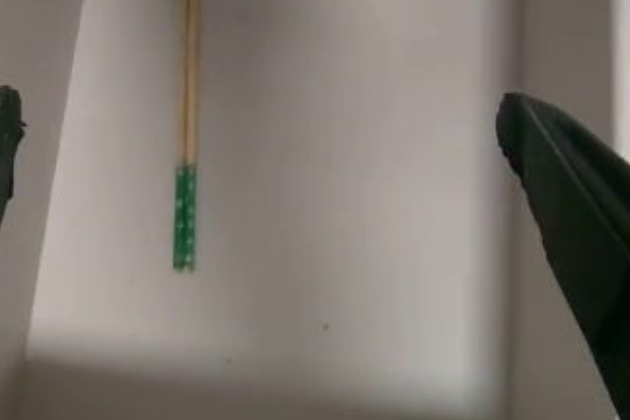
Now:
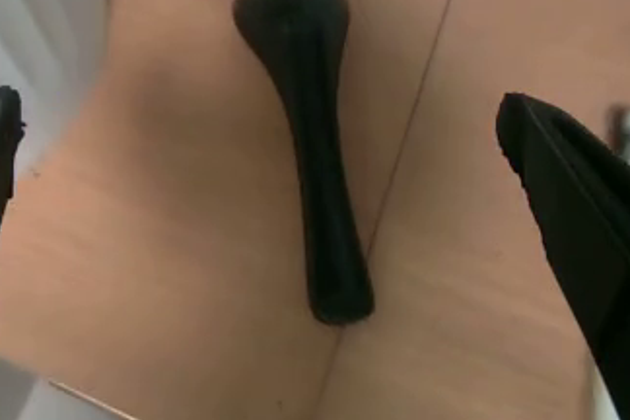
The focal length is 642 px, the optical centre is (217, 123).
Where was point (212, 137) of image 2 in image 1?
out of view
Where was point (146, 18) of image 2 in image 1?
out of view
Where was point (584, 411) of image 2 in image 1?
out of view
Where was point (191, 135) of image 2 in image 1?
out of view
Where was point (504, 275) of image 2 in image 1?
out of view
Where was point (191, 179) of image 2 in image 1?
out of view
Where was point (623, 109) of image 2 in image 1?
out of view
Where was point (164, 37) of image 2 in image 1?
out of view
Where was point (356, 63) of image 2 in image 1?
out of view
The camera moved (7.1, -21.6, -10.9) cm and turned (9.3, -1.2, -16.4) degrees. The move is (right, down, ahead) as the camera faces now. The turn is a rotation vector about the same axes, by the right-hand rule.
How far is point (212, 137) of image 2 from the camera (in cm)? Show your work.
Match in image 1: out of view, so can't triangulate
Depth ≈ 24.0 cm
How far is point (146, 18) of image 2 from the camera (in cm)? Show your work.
Match in image 1: out of view, so can't triangulate
Depth ≈ 26.1 cm
